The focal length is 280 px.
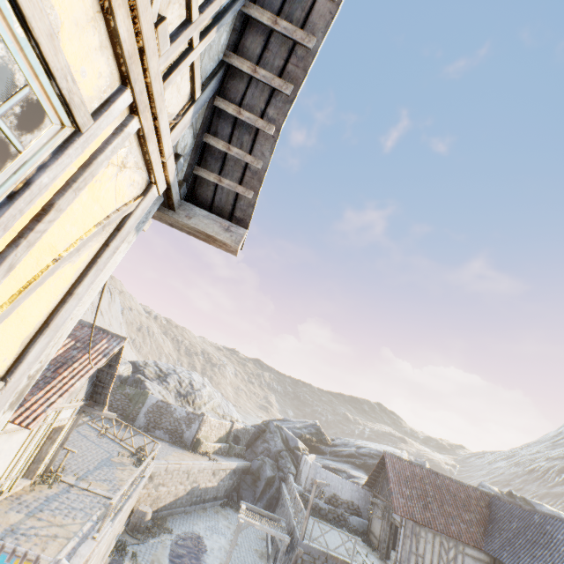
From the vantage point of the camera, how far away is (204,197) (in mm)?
3230

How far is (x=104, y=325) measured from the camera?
64000 mm

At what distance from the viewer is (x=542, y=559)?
562 inches

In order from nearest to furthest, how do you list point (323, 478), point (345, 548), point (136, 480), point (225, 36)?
point (225, 36), point (136, 480), point (345, 548), point (323, 478)

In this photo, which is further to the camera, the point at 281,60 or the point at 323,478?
the point at 323,478

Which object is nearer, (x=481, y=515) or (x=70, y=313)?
(x=70, y=313)

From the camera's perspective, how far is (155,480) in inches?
739

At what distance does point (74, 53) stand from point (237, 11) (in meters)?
1.86

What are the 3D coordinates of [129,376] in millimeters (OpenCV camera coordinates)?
(-17350, 10750, 32000)

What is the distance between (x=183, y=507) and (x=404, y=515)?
1597 centimetres

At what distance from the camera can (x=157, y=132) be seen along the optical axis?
83.8 inches

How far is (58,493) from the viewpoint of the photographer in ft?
35.9

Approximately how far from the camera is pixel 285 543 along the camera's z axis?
15844 mm

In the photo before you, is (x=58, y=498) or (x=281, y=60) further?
(x=58, y=498)

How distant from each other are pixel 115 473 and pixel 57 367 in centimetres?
925

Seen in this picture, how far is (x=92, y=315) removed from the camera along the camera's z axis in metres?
57.8

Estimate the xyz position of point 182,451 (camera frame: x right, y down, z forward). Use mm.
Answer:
(-8635, 14776, 24562)

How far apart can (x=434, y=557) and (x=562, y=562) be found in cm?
601

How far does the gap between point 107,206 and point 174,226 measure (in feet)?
3.73

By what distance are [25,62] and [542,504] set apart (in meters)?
46.5

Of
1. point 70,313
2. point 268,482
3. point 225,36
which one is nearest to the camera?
point 70,313

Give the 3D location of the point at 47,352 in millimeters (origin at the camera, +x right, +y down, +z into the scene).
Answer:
(-1788, 540, 2146)

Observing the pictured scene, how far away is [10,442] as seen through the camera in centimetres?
853
